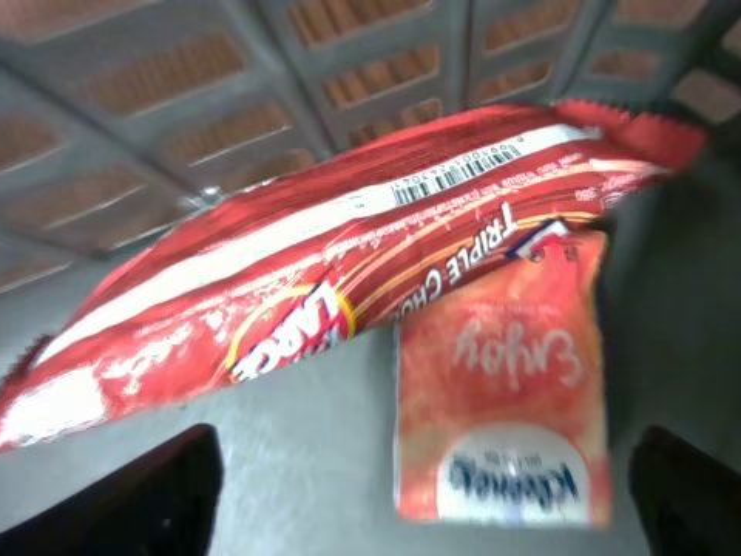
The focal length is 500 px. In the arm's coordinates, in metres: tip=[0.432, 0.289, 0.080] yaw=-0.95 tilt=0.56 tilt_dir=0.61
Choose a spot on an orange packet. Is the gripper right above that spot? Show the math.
Orange packet: pixel (500, 423)
Where the gripper would land: (418, 432)
Offset right in the picture ~ 0.020 m
Offset up in the picture ~ 0.003 m
Picture right, in the arm's axes = (cos(yaw), sin(yaw)) = (cos(-0.95), sin(-0.95)) = (0.582, -0.813)
Picture up, in the arm's axes = (-sin(yaw), cos(yaw)) = (0.813, 0.582)
Move = offset right * picture right + offset up * picture up = 0.020 * (0.582, -0.813) + 0.003 * (0.813, 0.582) = (0.014, -0.015) m
New position = tip + move = (0.432, 0.289) + (0.014, -0.015) = (0.446, 0.274) m
Length of the move = sqrt(0.014**2 + (-0.015)**2) = 0.021 m
Lined up (within 0.02 m)? 0.021 >= 0.02, so no
